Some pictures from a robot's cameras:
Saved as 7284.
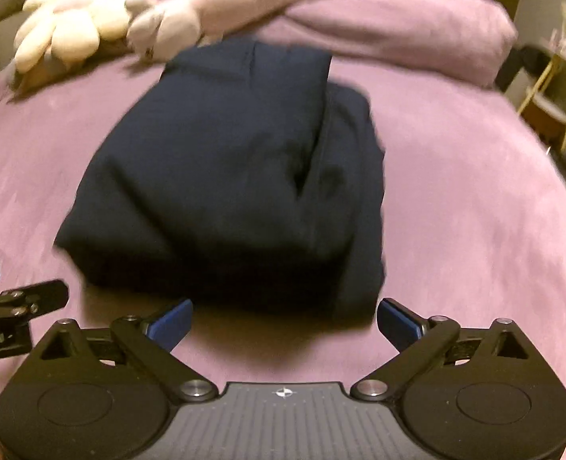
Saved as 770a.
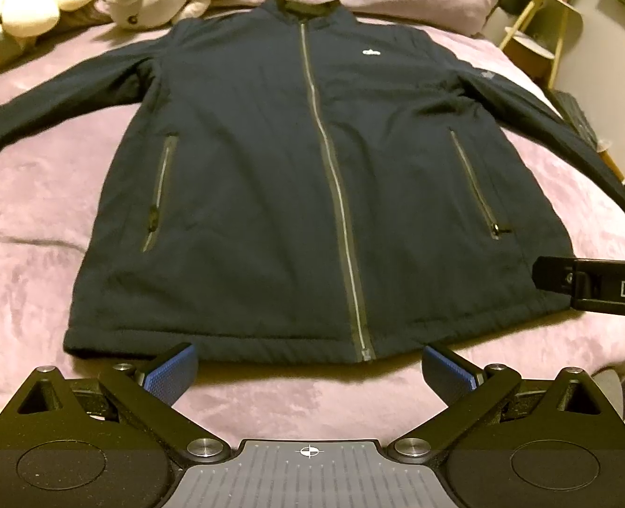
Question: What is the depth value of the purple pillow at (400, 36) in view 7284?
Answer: 20.8 inches

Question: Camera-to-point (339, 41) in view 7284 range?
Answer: 23.0 inches

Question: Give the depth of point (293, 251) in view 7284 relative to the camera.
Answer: 6.2 inches

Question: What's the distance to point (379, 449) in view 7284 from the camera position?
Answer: 1.6 inches

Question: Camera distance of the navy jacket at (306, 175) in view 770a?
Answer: 13.4 inches

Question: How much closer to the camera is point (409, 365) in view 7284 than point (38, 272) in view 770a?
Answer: 8.3 inches

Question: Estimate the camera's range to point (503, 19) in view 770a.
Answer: 68.3 inches

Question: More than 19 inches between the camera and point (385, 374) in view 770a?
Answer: no

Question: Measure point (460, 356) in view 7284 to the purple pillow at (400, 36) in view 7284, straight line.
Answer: 27.0 inches

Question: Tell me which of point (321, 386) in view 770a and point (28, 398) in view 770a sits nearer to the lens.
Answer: point (28, 398) in view 770a

